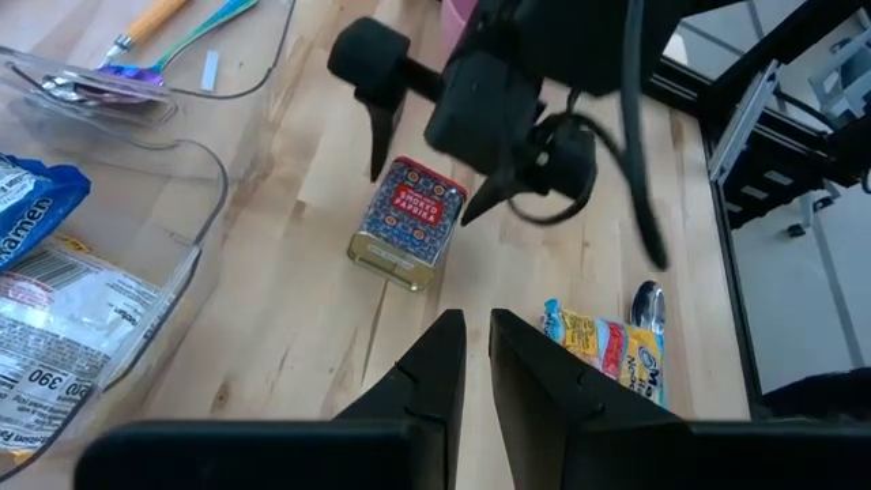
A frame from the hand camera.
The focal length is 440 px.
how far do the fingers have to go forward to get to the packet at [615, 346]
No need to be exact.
20 cm.
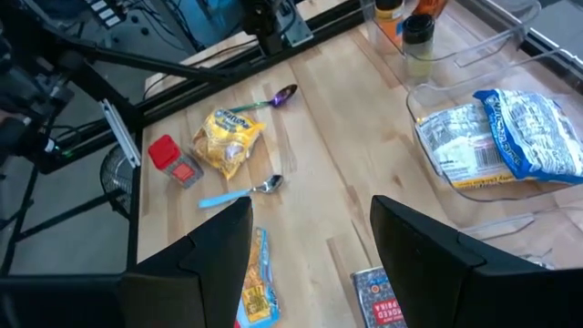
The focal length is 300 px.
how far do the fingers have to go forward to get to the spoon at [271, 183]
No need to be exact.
34 cm.
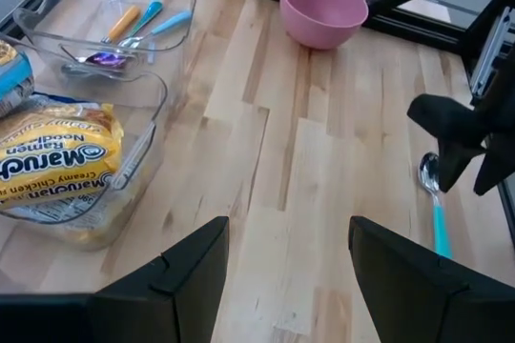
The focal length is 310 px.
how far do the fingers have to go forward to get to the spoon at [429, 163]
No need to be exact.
32 cm.
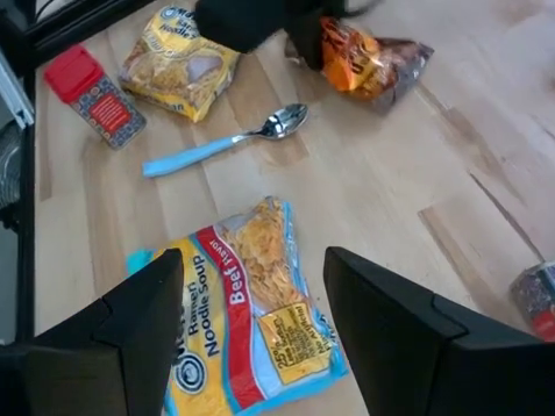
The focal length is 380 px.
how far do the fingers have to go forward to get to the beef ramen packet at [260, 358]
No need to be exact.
7 cm.
